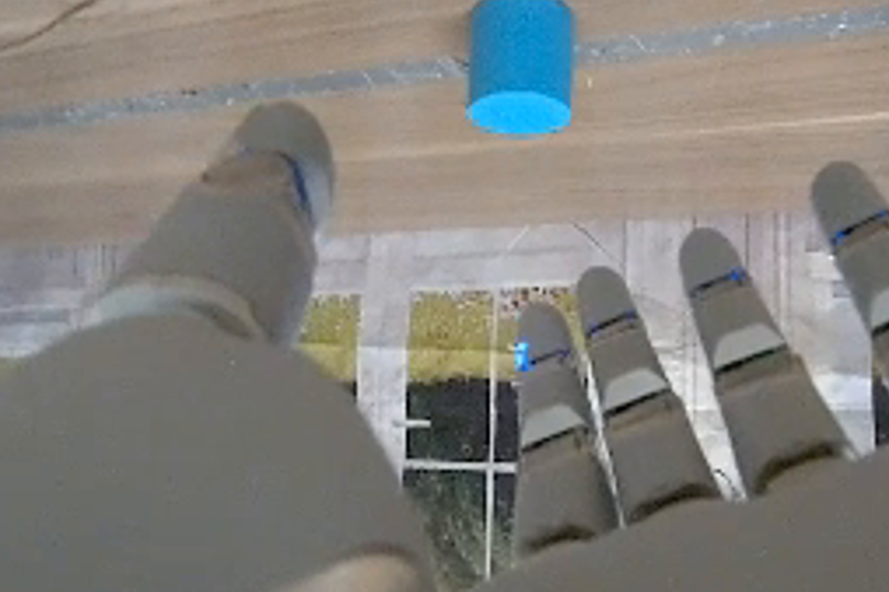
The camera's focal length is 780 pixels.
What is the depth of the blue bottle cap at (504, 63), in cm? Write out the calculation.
Actual size ~ 3.9 cm
Edge pixels: (467, 63), (572, 63)
Size in the image = 572 - 467 = 105 px
Distance = focal length * actual size / size in the image = 780 * 3.9 / 105 = 29.0 cm
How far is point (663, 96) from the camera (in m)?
0.360
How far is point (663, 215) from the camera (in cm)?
55.0
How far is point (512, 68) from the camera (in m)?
0.279
